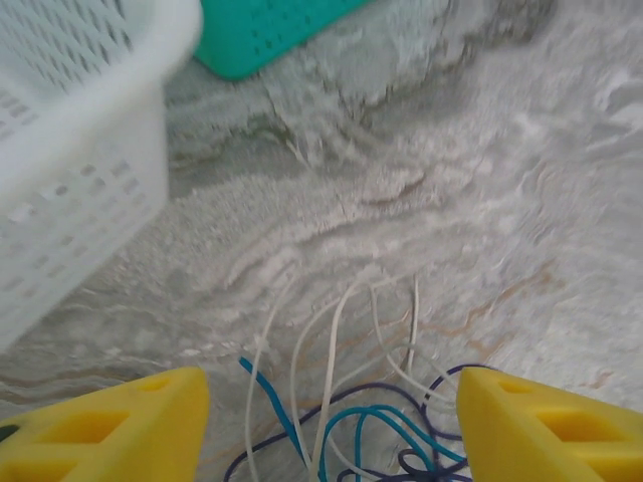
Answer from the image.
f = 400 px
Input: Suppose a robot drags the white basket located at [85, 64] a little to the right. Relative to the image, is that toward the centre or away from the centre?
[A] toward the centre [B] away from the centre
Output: A
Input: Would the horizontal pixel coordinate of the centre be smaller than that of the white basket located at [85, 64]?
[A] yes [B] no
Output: B
